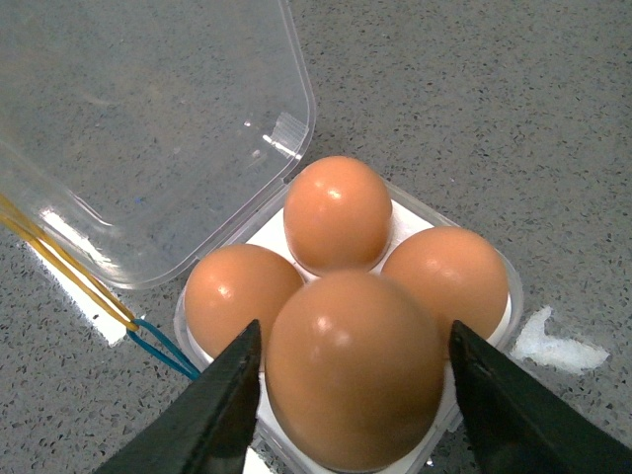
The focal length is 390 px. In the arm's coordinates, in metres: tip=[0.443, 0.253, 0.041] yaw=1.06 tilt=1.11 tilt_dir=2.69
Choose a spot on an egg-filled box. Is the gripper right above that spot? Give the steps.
Egg-filled box: at (413, 216)
Going straight down, the gripper lands at: (347, 330)
Gap right in the image ≈ 0.024 m
Gap up in the image ≈ 0.049 m
Image right, in the arm's axes = (cos(yaw), sin(yaw)) = (cos(1.06), sin(1.06)) = (0.489, 0.872)
Image up, in the arm's axes = (-sin(yaw), cos(yaw)) = (-0.872, 0.489)
Move = gap right × image right + gap up × image up = 0.024 × (0.489, 0.872) + 0.049 × (-0.872, 0.489) = (-0.031, 0.045) m
Target = tip + move = (0.443, 0.253) + (-0.031, 0.045) = (0.412, 0.298) m
Length of the move = √((-0.031)² + 0.045²) = 0.055 m
Lined up (within 0.02 m)? 0.055 ≥ 0.02, so no
